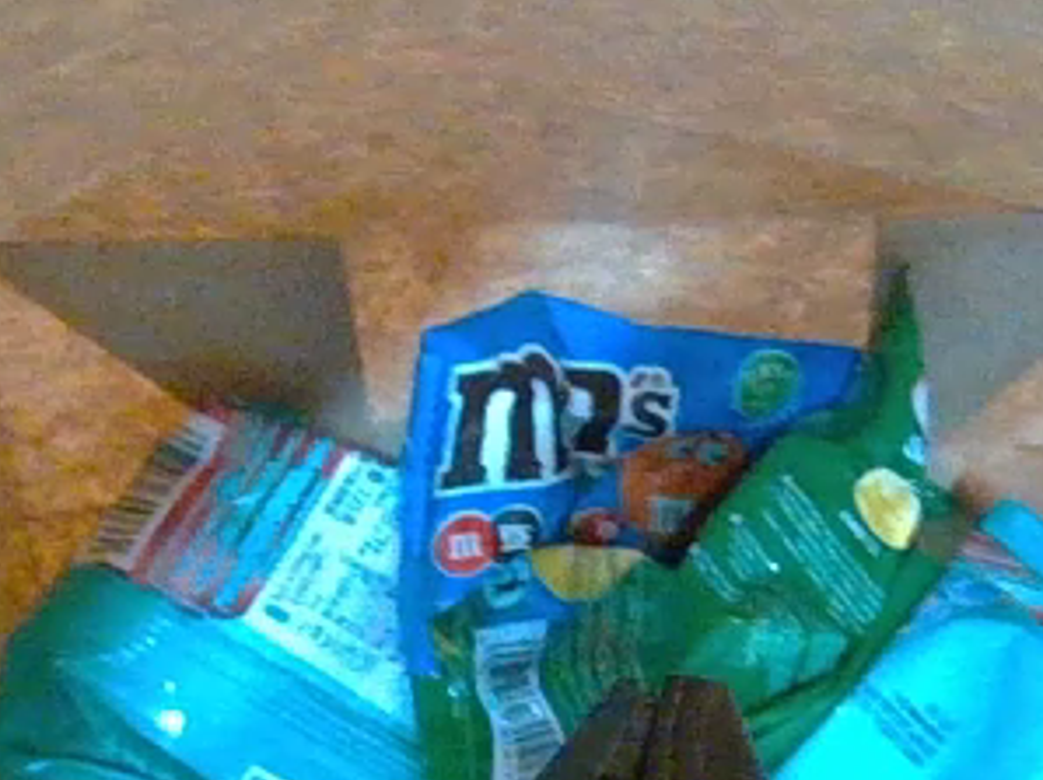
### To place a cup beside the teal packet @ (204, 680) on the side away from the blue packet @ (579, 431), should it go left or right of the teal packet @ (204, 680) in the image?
left

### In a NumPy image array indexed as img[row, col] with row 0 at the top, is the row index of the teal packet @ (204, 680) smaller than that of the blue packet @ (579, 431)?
no

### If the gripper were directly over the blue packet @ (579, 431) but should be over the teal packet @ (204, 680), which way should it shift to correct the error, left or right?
left

